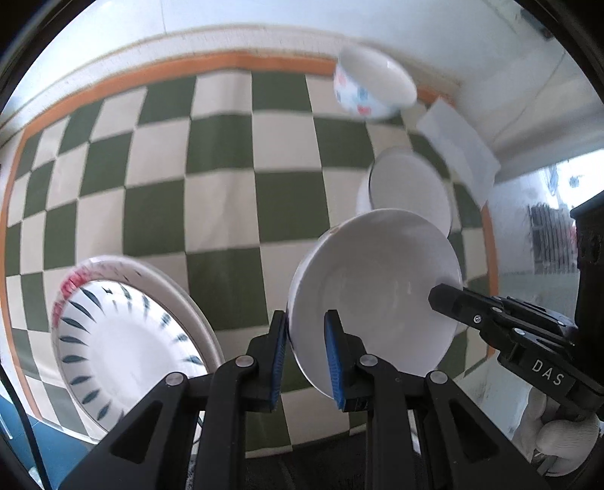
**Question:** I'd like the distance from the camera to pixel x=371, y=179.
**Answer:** Roughly 19.3cm

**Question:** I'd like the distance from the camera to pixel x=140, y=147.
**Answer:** Roughly 19.3cm

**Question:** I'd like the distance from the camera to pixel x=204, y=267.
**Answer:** Roughly 20.6cm

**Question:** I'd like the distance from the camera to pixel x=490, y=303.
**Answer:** Roughly 9.8cm

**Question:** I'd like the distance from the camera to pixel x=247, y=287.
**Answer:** Roughly 21.5cm

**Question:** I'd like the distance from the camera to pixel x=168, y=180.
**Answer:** Roughly 20.1cm

